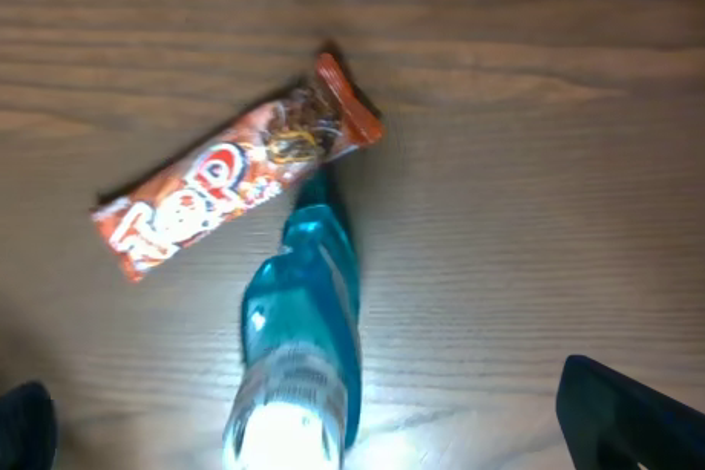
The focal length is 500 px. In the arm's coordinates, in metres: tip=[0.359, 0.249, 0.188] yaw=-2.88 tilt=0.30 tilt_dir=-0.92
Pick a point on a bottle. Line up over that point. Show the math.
Bottle: at (290, 432)
Spot straight below the gripper: (315, 309)
Error right in the image ≈ -0.003 m
Error up in the image ≈ -0.019 m
Image right, in the arm's axes = (cos(yaw), sin(yaw)) = (cos(-2.88), sin(-2.88)) = (-0.966, -0.259)
Image up, in the arm's axes = (-sin(yaw), cos(yaw)) = (0.259, -0.966)
Move = error right * image right + error up * image up = -0.003 * (-0.966, -0.259) + (-0.019) * (0.259, -0.966) = (-0.002, 0.019) m
Goal = tip + move = (0.359, 0.249) + (-0.002, 0.019) = (0.357, 0.268) m
Distance to move = sqrt((-0.002)^2 + 0.019^2) = 0.019 m
Already lined up (within 0.02 m)? 0.019 < 0.02, so yes
